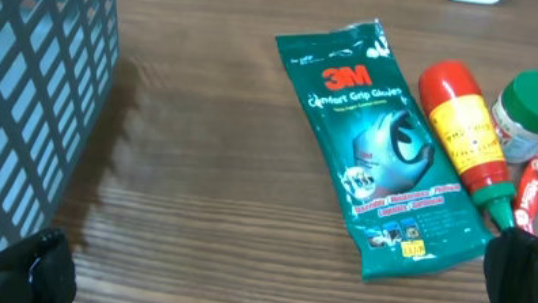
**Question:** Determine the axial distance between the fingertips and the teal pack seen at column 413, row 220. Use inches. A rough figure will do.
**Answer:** Around 9in.

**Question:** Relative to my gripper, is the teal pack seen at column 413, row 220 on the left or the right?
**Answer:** Right.

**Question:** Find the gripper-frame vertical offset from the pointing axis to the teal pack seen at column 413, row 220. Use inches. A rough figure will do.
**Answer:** Down 8in.

